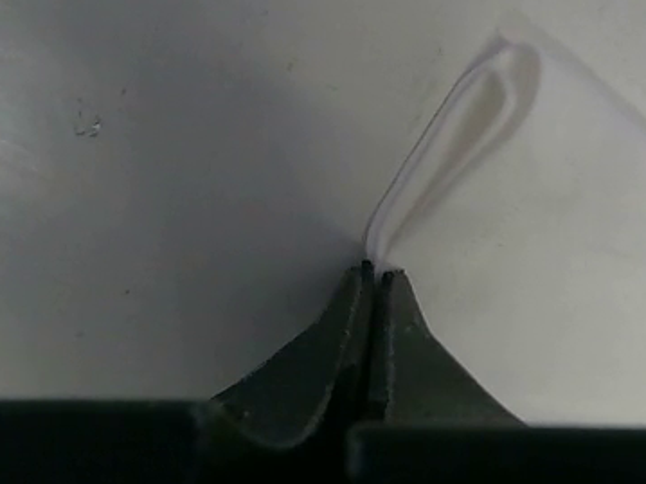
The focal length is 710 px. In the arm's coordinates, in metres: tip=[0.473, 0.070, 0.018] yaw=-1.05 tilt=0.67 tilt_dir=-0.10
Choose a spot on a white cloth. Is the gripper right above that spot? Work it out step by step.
White cloth: at (601, 283)
Going straight down, the gripper lands at: (373, 277)
Gap right in the picture: about 0.062 m
Gap up in the picture: about -0.014 m
Picture right, in the arm's axes = (cos(yaw), sin(yaw)) = (cos(-1.05), sin(-1.05)) = (0.498, -0.867)
Picture up, in the arm's axes = (-sin(yaw), cos(yaw)) = (0.867, 0.498)
Move = gap right * picture right + gap up * picture up = 0.062 * (0.498, -0.867) + (-0.014) * (0.867, 0.498) = (0.019, -0.061) m
Goal = tip + move = (0.473, 0.070) + (0.019, -0.061) = (0.492, 0.009) m
Length of the move = sqrt(0.019^2 + (-0.061)^2) = 0.064 m
Lined up (within 0.02 m)? 0.064 >= 0.02, so no
